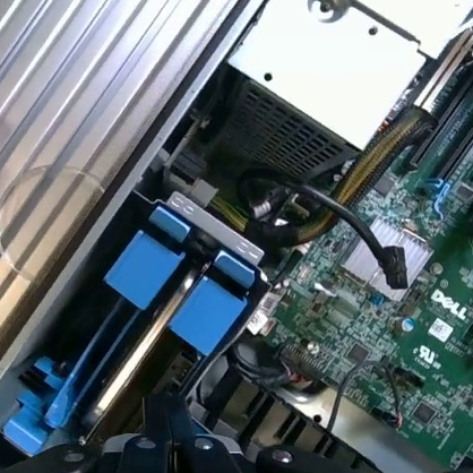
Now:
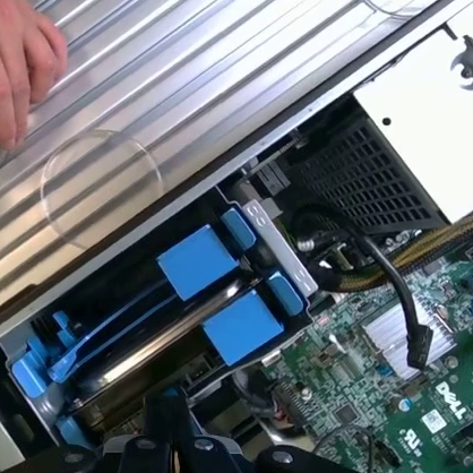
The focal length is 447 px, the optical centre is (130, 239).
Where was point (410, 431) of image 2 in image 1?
[422, 348]
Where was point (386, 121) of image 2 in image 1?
[267, 77]
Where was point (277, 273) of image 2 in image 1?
[221, 252]
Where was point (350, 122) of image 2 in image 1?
[239, 88]
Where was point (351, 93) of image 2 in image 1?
[226, 62]
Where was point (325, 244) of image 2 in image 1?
[280, 201]
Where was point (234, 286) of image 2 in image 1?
[189, 278]
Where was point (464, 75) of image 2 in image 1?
[323, 9]
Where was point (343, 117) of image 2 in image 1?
[232, 85]
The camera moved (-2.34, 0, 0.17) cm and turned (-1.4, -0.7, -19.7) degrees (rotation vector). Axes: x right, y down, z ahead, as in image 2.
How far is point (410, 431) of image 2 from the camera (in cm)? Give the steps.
Same point in image 1: (422, 348)
Lens distortion: small
Without the rotation = (422, 348) rotated by (1.4, 0.7, 19.7) degrees = (375, 430)
Shift in x = 375 - 410 = -35 px
Pixels from centre = 375 - 130 = 245 px
Depth = (focal length × move right - pixels from centre × move ahead) / shift = (447 × (-2.34) - 245 × 0.17) / (-35) = (-1045.98 - 41.65) / (-35) = -1087.63 / (-35) = 31.1 cm
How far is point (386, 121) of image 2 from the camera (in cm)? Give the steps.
Same point in image 1: (267, 77)
Lens distortion: small
Without the rotation = (267, 77) rotated by (1.4, 0.7, 19.7) degrees = (323, 122)
Shift in x = 323 - 386 = -63 px
Pixels from centre = 323 - 130 = 193 px
Depth = (focal length × move right - pixels from centre × move ahead) / shift = (447 × (-2.34) - 193 × 0.17) / (-63) = (-1045.98 - 32.81) / (-63) = -1078.79 / (-63) = 17.1 cm
